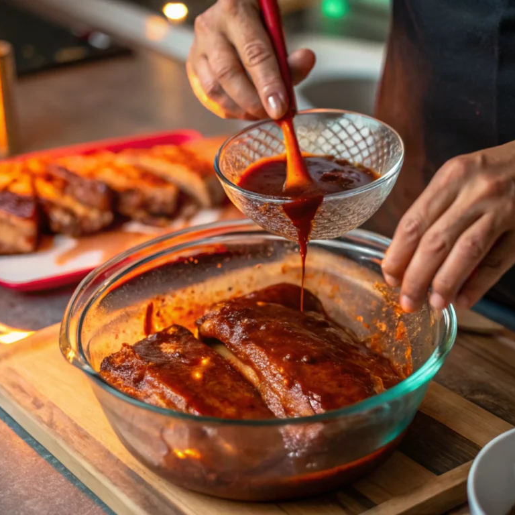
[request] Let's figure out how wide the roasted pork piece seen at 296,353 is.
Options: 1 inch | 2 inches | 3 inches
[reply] 3 inches
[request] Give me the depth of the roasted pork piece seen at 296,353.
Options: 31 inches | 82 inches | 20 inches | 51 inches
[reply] 31 inches
